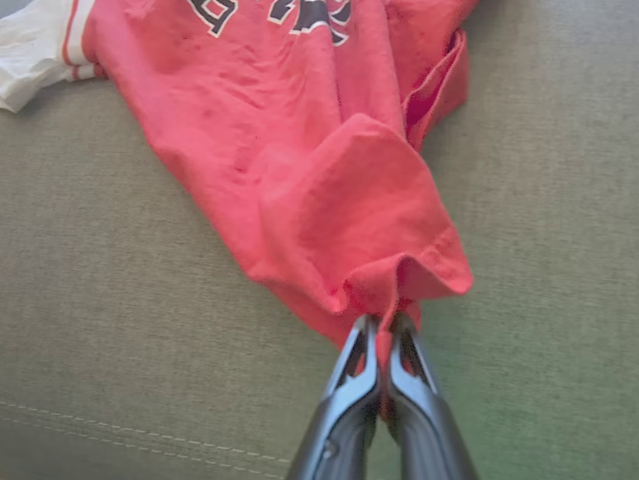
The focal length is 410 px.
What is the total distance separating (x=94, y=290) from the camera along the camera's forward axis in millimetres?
217

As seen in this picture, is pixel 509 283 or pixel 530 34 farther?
pixel 530 34

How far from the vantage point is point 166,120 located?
22.9cm

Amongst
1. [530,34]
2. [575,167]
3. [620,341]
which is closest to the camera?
[620,341]

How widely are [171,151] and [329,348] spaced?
12.0 centimetres

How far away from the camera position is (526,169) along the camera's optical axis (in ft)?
0.600

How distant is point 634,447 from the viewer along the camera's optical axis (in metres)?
0.124

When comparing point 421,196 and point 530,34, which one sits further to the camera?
point 530,34

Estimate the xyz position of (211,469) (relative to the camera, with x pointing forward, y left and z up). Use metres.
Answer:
(0.171, 0.047, -0.098)

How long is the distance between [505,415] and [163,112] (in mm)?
219

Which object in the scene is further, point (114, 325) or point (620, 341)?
point (114, 325)

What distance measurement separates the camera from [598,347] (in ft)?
0.463

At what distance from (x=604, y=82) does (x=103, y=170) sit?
27.2 cm

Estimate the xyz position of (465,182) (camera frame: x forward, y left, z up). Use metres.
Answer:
(0.188, -0.068, 0.027)

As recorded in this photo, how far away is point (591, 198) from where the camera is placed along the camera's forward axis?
0.553 ft

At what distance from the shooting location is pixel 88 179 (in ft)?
0.822

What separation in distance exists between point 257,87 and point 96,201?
0.349 feet

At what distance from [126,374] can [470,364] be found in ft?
0.510

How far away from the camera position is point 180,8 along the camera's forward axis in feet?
0.886

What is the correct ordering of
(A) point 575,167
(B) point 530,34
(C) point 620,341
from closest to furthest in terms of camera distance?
(C) point 620,341 < (A) point 575,167 < (B) point 530,34

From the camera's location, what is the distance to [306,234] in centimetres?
15.0

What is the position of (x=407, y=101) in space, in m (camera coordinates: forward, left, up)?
(0.195, -0.041, 0.064)

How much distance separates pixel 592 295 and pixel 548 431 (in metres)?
0.057
